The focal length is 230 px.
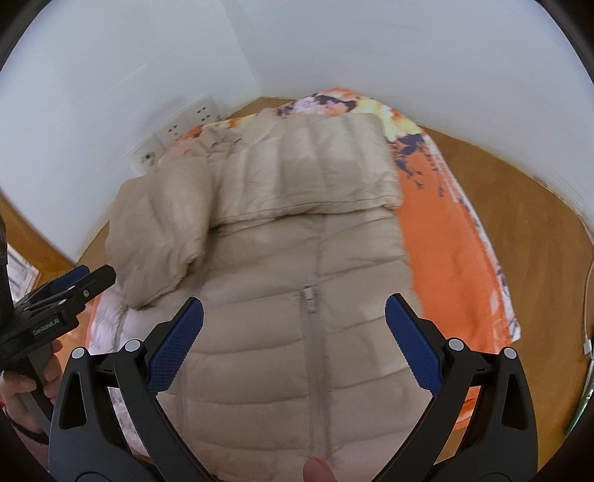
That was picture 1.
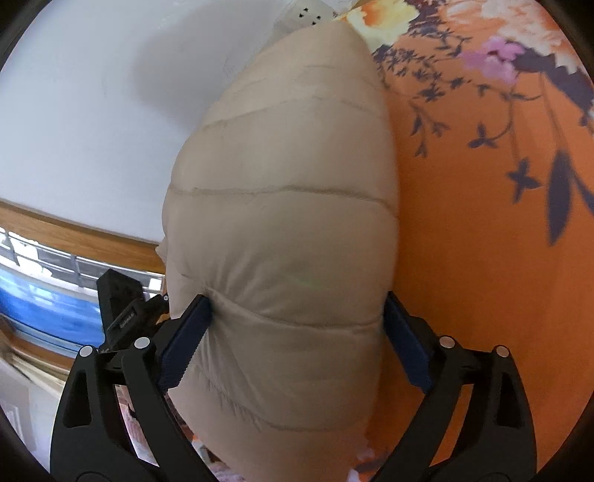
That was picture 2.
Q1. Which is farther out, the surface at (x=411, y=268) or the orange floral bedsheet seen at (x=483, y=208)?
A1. surface at (x=411, y=268)

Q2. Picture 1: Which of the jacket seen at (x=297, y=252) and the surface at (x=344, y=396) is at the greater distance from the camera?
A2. jacket seen at (x=297, y=252)

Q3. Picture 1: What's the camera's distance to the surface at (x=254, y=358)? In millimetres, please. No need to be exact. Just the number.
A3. 167

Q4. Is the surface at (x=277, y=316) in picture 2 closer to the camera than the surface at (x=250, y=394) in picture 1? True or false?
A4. true

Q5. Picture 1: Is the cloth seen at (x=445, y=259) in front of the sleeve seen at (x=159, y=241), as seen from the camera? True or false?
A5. true

